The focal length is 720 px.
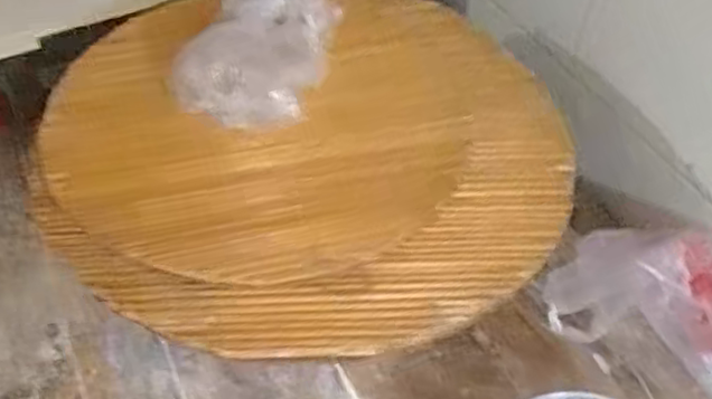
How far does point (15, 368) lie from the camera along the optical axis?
0.62 meters

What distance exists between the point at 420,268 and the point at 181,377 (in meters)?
0.24

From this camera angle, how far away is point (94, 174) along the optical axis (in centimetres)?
55.1

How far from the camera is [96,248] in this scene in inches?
20.27

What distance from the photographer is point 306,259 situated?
0.52 meters

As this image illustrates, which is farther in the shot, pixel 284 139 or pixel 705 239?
pixel 705 239

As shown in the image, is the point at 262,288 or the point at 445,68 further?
the point at 445,68

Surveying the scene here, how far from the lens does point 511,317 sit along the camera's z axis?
687 millimetres

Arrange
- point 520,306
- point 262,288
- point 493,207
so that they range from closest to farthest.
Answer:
1. point 262,288
2. point 493,207
3. point 520,306

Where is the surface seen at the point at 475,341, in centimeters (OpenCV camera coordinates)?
(10.6, 13.0, 67.3)

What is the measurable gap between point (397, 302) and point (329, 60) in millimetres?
247

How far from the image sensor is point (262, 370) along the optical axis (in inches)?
24.39

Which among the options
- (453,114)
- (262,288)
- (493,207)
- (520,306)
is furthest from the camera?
(520,306)

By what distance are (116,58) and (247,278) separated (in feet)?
0.90

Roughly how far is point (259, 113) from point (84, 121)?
15.2 cm

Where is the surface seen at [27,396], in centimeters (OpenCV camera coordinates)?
(-28.8, 17.3, 59.8)

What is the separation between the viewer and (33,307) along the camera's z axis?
65.8 centimetres

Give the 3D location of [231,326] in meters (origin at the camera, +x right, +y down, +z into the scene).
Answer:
(-0.086, 0.087, 0.485)

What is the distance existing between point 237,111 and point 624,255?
0.38 meters

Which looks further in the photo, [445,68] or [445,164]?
[445,68]

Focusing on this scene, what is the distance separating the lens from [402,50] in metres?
0.68

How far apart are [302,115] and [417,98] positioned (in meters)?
0.10

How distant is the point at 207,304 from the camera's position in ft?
1.61
